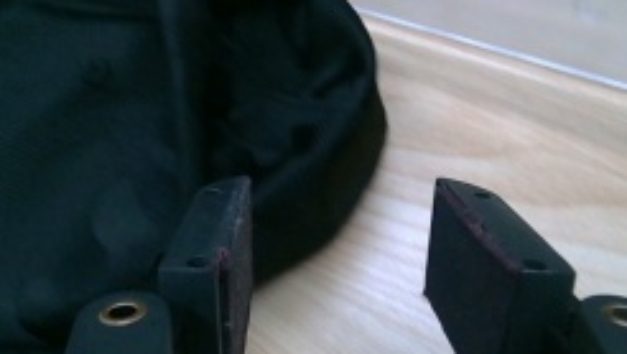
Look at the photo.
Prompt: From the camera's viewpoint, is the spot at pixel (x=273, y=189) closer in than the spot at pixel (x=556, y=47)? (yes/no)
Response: yes

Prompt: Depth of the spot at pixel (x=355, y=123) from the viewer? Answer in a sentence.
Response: From where the picture was taken, the spot at pixel (x=355, y=123) is about 0.177 m away.

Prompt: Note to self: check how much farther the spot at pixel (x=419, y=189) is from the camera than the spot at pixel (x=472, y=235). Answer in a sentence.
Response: The distance from the camera to the spot at pixel (x=419, y=189) exceeds that to the spot at pixel (x=472, y=235) by 0.112 m.

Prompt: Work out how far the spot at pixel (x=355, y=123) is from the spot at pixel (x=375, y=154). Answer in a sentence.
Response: The actual distance between the spot at pixel (x=355, y=123) and the spot at pixel (x=375, y=154) is close to 0.029 m.

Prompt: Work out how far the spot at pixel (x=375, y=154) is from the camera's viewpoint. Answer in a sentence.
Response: The distance from the camera to the spot at pixel (x=375, y=154) comes out to 0.204 m.

